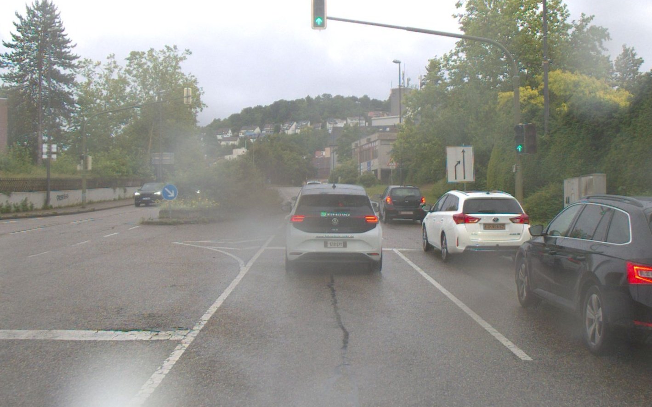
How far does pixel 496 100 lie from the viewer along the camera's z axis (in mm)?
41206

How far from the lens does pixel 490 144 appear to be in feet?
114

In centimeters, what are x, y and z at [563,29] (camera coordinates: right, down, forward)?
(1618, -1134, 4996)

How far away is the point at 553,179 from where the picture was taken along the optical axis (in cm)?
2380

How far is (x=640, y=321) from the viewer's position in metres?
6.33

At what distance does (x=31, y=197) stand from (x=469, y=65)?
28.3 m

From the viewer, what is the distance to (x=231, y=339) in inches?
298

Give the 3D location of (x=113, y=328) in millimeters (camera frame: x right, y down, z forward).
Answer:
(-2323, 1303, 8238)

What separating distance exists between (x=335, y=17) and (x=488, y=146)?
589 inches

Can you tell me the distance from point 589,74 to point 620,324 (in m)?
45.2

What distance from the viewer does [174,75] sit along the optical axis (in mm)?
78885

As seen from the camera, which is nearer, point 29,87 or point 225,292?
point 225,292

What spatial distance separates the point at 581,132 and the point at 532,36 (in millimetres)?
24445

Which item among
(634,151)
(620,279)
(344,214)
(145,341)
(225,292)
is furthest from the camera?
(634,151)

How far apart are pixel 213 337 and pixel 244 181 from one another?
2758 cm

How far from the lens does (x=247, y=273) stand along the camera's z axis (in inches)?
518

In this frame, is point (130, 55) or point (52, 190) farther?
point (130, 55)

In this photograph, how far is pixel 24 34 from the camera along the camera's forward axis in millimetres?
72270

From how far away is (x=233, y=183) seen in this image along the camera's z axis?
31657 millimetres

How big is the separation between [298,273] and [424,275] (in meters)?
2.18

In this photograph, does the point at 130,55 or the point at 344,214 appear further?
the point at 130,55

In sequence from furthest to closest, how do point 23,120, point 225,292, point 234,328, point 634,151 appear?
point 23,120 → point 634,151 → point 225,292 → point 234,328

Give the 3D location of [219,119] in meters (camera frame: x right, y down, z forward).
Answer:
(-4.09, -3.05, 28.46)
